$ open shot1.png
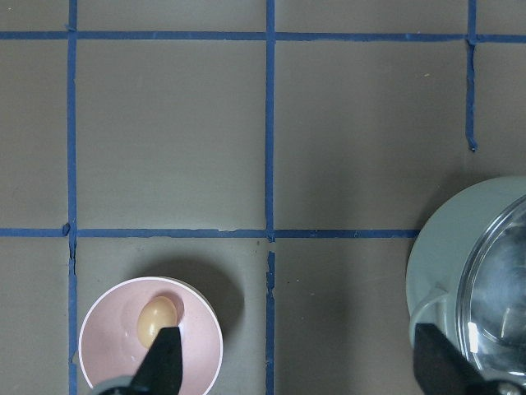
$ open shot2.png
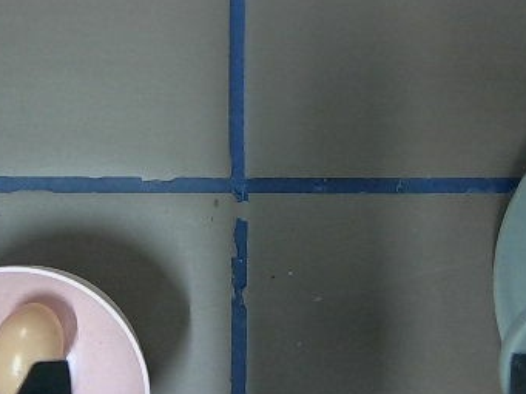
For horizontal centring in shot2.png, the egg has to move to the right.
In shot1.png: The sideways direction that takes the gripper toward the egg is left.
